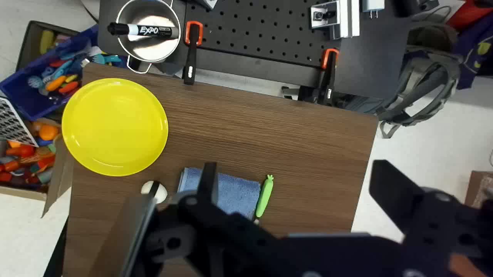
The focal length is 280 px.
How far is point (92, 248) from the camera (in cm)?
58.2
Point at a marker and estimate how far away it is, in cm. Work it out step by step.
Pixel: (145, 30)
Opposite edges: (107, 28), (176, 33)
Span in pixels = sqrt((176 - 107)**2 + (33 - 28)**2) = 69 px
Physical span ~ 11.5 cm
Distance = focal length * physical span / span in pixels = 280 * 11.5 / 69 = 46.7 cm
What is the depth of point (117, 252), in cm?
8.6
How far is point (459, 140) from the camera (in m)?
1.617
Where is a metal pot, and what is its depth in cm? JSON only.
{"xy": [154, 54], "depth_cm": 53.2}
